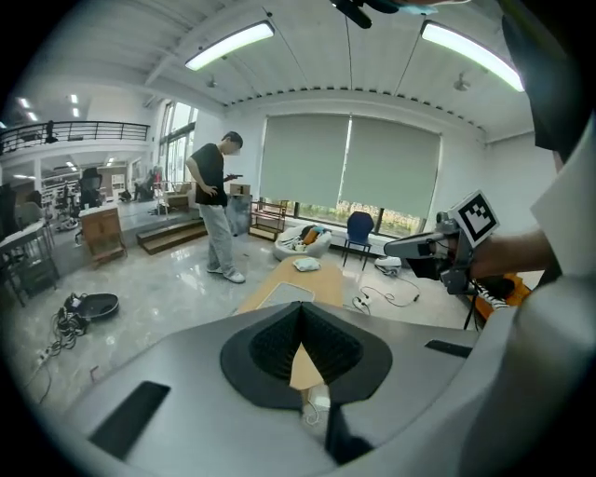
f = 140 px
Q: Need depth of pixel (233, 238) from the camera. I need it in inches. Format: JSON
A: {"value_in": 102.4}
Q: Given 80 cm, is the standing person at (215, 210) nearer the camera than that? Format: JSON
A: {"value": false}
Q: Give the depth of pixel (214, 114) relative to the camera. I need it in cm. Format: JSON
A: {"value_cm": 238.0}
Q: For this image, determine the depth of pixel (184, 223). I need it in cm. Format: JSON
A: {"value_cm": 249.2}
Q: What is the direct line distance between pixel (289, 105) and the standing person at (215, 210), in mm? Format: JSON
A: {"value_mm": 2659}
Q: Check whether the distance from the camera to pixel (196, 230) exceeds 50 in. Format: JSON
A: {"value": true}
